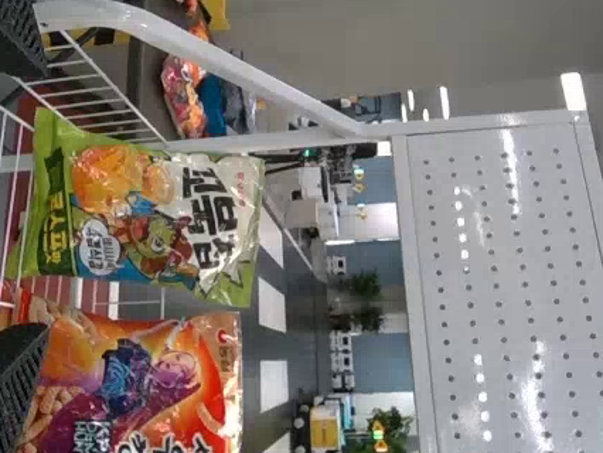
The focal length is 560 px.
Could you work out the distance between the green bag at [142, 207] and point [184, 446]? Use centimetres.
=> roughly 22.0 cm
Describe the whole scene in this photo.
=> The view is turned sideways and shows a white metal rack with a perforated panel and wire shelving holding colorful snack bags. One bag is green and white with cartoon artwork, and another is orange with a picture of a purple-haired character. Behind the rack is a large indoor room with a grey floor, plants and equipment.
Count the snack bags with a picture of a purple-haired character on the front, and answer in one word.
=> One
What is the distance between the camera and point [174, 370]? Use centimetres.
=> roughly 49.9 cm
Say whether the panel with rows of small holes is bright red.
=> No, it is white or light grey.
